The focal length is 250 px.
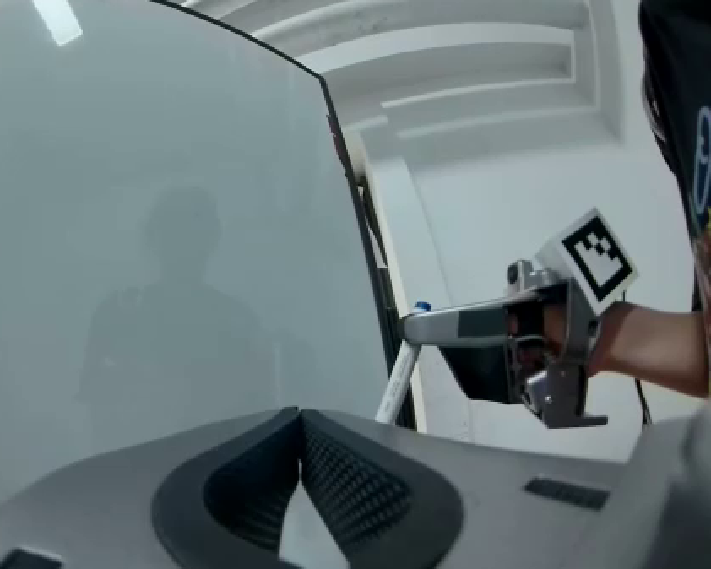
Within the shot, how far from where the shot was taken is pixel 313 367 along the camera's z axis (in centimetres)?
26.5

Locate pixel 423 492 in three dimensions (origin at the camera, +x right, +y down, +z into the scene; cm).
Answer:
(1.9, 5.0, 5.3)

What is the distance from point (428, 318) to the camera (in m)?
0.20

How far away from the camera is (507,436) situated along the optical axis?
0.58 metres

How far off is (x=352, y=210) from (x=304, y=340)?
0.24 m

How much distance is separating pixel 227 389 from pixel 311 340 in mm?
108

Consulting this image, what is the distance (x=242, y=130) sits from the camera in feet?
0.94

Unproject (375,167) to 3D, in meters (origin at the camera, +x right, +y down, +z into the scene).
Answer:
(0.073, -0.366, 0.774)

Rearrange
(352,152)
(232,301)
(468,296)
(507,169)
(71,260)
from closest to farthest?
(71,260)
(232,301)
(468,296)
(507,169)
(352,152)

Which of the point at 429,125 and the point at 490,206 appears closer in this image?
the point at 490,206

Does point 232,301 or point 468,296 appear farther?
point 468,296

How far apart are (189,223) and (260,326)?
0.12 metres

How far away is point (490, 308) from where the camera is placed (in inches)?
7.36

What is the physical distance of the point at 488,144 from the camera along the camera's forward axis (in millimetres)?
791

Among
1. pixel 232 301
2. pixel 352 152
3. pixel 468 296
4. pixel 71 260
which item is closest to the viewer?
pixel 71 260

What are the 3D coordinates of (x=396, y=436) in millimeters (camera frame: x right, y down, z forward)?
(16, 53, 84)

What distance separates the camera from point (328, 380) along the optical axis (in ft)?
0.90

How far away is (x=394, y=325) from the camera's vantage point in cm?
39.4

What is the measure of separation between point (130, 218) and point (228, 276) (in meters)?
0.10

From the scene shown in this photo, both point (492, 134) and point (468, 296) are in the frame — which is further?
point (492, 134)

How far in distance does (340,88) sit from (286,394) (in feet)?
3.53

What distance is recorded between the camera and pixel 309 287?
29.5cm

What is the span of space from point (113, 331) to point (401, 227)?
2.253 feet
